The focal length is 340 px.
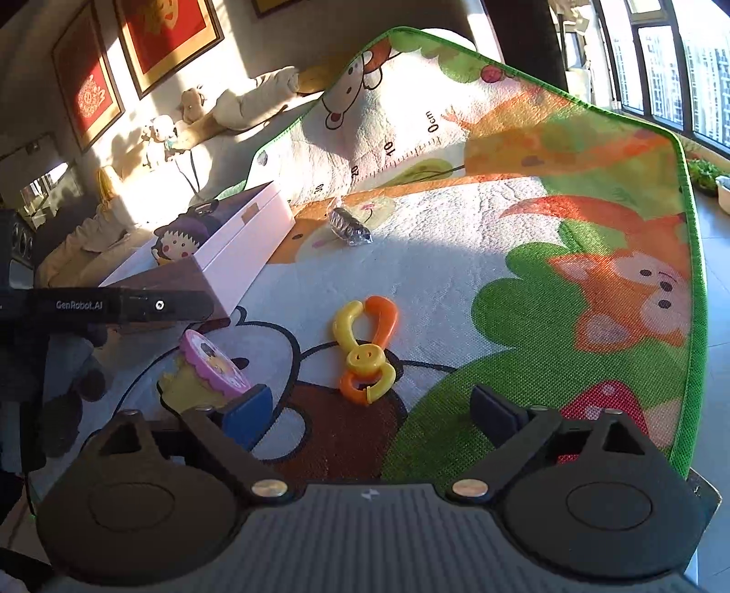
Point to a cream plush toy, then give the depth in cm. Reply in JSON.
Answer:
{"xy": [255, 98], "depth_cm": 110.8}

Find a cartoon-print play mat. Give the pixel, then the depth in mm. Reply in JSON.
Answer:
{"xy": [524, 255], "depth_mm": 237}

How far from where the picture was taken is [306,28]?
3.640 ft

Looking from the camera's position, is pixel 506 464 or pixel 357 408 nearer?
pixel 506 464

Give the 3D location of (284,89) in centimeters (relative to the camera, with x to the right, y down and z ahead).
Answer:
(-32.8, -83.0, 107.3)

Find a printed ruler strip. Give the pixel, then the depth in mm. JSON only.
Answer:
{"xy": [388, 150], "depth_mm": 622}

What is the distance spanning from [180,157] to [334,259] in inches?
63.13

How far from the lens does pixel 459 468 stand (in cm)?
12.9

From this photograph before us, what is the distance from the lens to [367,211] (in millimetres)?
398

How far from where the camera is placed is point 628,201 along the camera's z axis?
255 mm

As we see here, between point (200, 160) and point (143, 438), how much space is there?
1699 millimetres

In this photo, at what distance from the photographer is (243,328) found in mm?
267

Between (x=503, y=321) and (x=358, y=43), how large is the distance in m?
1.453

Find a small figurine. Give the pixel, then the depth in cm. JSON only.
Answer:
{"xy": [159, 133], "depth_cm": 138.4}

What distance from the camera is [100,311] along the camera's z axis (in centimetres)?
13.4

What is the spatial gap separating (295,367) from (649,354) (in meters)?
0.210

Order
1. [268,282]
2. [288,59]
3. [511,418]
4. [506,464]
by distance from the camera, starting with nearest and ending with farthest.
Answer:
[506,464]
[511,418]
[268,282]
[288,59]

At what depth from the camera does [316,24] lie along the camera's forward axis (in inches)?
43.05

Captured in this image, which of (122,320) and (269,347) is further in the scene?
(269,347)

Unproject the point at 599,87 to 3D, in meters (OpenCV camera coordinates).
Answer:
(2.347, -2.256, 2.337)

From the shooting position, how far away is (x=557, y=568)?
0.033 metres
